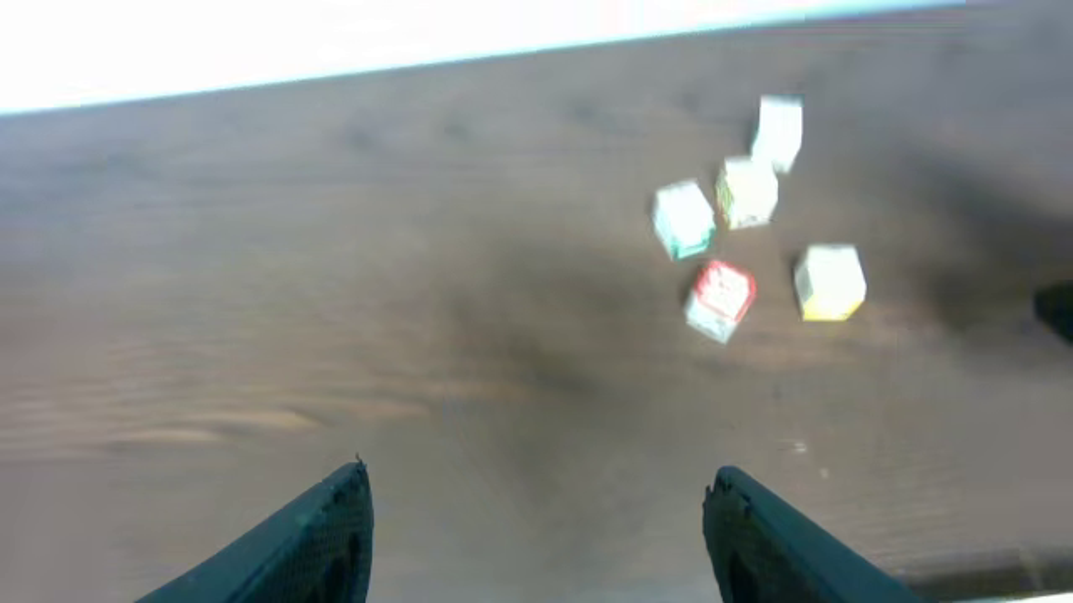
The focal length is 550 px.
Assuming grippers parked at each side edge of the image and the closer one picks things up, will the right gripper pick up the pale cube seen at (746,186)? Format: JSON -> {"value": "yes"}
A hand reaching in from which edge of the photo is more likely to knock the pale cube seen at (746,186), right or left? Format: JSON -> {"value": "right"}
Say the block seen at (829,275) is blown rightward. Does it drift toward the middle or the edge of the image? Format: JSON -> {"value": "the edge"}
